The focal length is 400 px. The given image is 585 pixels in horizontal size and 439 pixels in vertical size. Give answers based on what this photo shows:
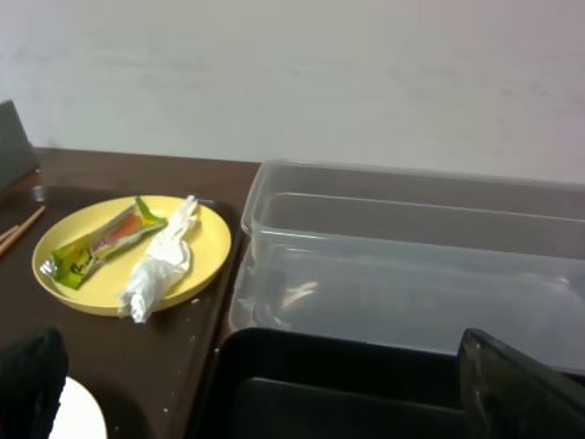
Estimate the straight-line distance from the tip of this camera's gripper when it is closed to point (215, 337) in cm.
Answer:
22.8

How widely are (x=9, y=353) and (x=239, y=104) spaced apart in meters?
0.529

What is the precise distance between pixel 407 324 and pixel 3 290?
1.138 ft

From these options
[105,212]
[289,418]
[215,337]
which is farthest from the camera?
[105,212]

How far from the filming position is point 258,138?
59.0 centimetres

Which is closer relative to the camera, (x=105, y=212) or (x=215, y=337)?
(x=215, y=337)

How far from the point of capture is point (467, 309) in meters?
0.351

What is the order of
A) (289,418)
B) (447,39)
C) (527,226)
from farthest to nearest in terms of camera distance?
(447,39)
(527,226)
(289,418)

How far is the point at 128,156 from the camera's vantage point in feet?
1.959

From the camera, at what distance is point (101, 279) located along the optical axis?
34.6 cm

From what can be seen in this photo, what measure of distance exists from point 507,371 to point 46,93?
0.670 metres

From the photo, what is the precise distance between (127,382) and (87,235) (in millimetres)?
170

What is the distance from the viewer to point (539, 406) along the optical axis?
7.3 cm

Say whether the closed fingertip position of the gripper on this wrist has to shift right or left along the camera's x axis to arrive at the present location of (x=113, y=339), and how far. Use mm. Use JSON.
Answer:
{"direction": "left", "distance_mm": 129}

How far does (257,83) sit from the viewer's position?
21.69 inches

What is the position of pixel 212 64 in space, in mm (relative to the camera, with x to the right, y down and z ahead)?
(-112, -216, 539)

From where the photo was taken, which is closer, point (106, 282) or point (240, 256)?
point (106, 282)

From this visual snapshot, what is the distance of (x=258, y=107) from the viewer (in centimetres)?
56.7

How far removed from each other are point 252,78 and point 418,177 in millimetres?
292

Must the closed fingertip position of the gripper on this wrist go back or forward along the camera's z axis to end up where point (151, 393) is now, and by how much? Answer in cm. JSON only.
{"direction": "forward", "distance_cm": 16.5}

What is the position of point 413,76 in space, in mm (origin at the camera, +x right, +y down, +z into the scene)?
(160, -191, 540)

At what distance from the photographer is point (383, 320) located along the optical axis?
1.072 feet

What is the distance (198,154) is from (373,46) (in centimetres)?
29.1

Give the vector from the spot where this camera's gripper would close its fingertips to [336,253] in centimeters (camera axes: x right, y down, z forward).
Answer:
(4.1, -1.0, 19.9)

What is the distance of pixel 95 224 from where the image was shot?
16.12 inches

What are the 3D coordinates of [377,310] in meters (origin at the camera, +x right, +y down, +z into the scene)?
(0.068, 0.074, 0.332)

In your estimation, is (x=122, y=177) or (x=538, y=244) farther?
(x=122, y=177)
